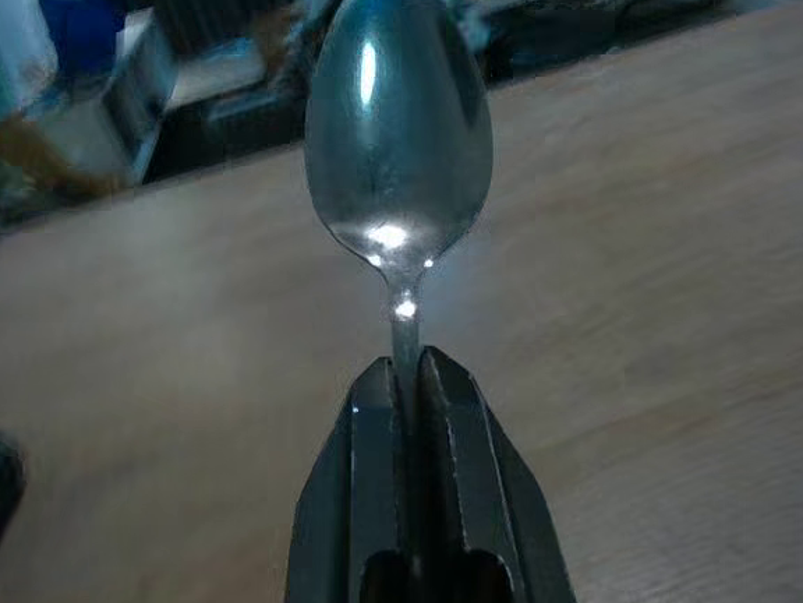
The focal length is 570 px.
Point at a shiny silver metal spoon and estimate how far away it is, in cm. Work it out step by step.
Location: (399, 147)
Edge pixels: (312, 201), (484, 201)
Size in pixels = 484 - 312 = 172 px
Real size ≈ 3.8 cm
Distance = focal length * real size / size in pixels = 570 * 3.8 / 172 = 12.6 cm
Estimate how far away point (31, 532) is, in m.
0.250
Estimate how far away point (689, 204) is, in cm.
32.3
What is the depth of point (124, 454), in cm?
27.1
